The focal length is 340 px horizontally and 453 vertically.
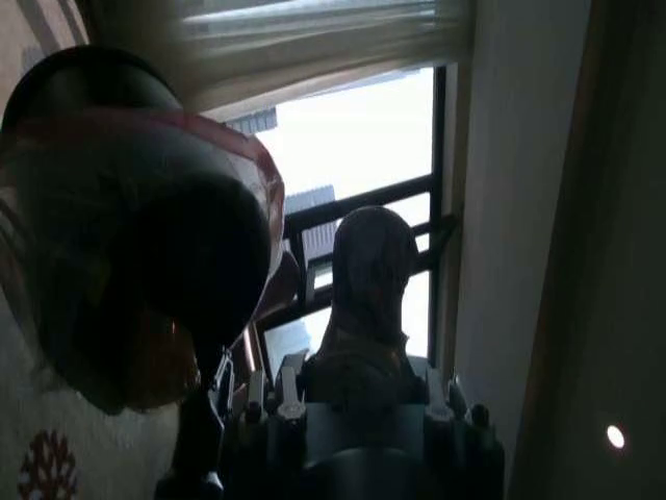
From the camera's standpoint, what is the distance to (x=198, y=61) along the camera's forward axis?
173.9cm

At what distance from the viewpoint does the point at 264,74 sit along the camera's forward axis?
1867 millimetres

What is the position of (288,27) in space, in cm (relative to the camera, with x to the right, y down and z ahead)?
(-25.7, -93.6, 184.9)

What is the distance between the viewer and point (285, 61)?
1.887m

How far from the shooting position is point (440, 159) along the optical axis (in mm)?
2697

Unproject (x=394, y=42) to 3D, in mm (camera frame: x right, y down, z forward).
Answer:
(366, -981, 2069)

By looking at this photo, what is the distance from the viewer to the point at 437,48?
2.175m

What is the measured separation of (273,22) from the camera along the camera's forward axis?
5.964 feet

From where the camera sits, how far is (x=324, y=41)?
1.930 m

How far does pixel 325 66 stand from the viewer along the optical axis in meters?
1.964

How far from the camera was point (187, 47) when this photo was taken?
170.8 cm
